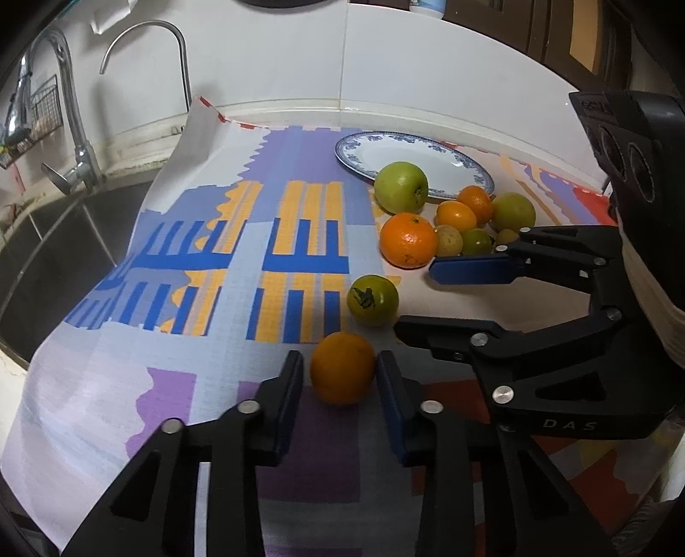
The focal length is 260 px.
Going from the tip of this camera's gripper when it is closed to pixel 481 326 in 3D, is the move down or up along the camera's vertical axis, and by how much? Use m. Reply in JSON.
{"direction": "up", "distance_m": 0.020}

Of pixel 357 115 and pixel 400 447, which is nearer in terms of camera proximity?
pixel 400 447

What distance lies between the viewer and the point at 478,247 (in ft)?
0.62

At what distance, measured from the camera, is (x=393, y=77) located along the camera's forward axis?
31.7cm

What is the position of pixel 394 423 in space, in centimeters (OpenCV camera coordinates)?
(1.8, 4.4, 7.8)

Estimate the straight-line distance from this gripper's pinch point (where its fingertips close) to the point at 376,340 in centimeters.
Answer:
2.9

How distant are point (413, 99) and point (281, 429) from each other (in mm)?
480

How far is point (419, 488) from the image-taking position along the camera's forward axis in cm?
9.6

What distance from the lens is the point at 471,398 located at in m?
0.13

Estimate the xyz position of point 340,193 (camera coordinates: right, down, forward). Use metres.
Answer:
(0.001, -0.099, 0.252)

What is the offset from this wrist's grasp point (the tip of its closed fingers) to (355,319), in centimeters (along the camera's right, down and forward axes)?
(1.0, -1.7, 2.8)

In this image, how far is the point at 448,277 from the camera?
154 mm

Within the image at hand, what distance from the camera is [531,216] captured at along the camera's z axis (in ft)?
0.65

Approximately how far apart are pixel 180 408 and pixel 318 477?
0.08 m

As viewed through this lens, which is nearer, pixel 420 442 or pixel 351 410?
pixel 420 442

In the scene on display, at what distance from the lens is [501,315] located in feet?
0.55

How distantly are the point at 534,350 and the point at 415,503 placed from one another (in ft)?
0.29

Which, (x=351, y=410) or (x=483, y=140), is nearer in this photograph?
(x=351, y=410)

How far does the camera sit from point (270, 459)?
6.5cm

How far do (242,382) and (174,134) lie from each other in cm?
48.4

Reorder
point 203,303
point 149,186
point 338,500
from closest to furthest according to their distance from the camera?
point 338,500 → point 203,303 → point 149,186

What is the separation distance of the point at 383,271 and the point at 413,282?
0.02 m

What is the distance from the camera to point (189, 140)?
27.5 centimetres

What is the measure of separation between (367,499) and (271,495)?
0.145 feet

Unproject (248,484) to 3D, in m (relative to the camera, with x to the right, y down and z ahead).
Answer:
(-0.023, 0.049, 0.050)

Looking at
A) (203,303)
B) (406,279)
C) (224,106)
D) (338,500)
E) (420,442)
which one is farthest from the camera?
(224,106)

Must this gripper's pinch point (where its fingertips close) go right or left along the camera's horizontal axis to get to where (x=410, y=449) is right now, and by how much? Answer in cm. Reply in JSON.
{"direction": "right", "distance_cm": 2.1}
